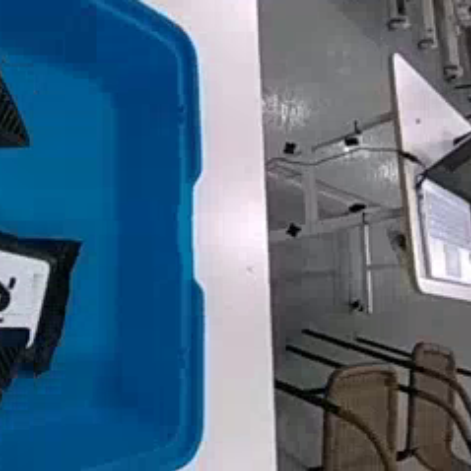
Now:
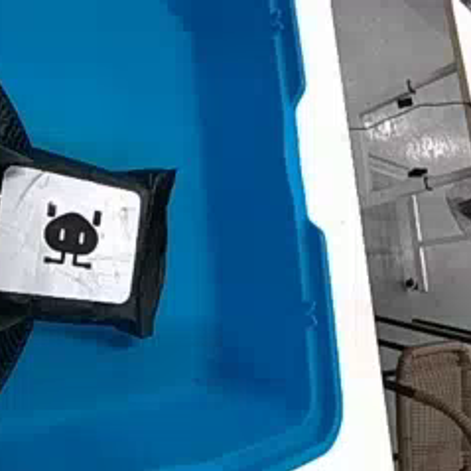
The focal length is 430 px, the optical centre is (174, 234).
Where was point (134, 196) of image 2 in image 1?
[45, 264]
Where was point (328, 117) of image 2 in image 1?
[246, 175]
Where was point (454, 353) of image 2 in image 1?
[383, 374]
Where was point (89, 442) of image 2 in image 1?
out of view
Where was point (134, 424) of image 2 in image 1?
[32, 440]
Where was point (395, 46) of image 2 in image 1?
[359, 78]
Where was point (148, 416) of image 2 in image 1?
[46, 433]
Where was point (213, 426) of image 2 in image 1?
[95, 444]
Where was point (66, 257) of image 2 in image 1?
out of view
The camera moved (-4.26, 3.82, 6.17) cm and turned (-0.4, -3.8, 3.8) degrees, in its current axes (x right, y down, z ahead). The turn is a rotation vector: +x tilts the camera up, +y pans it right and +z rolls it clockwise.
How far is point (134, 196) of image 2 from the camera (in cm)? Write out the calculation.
Same point in image 1: (45, 264)
Lens distortion: small
Without the rotation = (45, 264) rotated by (0.4, 3.8, -3.8) degrees = (78, 268)
Disparity in y = 268 - 196 = 72 px
Pixels from centre = 268 - 234 = 34 px
Depth = (focal length · move down - pixels from centre · move ahead) / disparity = (430 · 3.82 - 34 · 6.17) / 72 = (1642.6 - 209.78) / 72 = 1432.82 / 72 = 19.9 cm
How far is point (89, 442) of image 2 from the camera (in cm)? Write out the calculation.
Same point in image 1: out of view, so can't triangulate
Depth ≈ 18.9 cm
